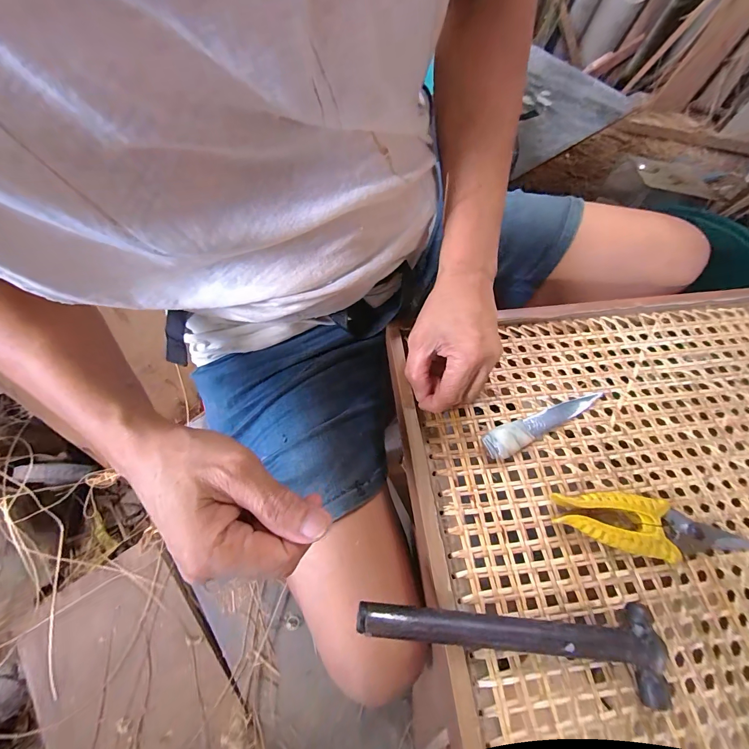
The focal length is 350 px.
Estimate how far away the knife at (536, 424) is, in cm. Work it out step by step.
Edge pixels: (485, 451), (602, 392)
Physical size parallel to the image plane ≈ 12.6 cm
Apparent size = √((602 − 485)² + (451 − 392)²) = 131 px
Depth = focal length × physical size / apparent size = 350 × 12.6 / 131 = 33.7 cm
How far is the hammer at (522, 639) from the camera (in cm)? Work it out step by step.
Edge pixels: (359, 603), (668, 683)
Physical size parallel to the image plane ≈ 23.4 cm
Apparent size = √((668 − 359)² + (683 − 603)²) = 319 px
Depth = focal length × physical size / apparent size = 350 × 23.4 / 319 = 25.7 cm
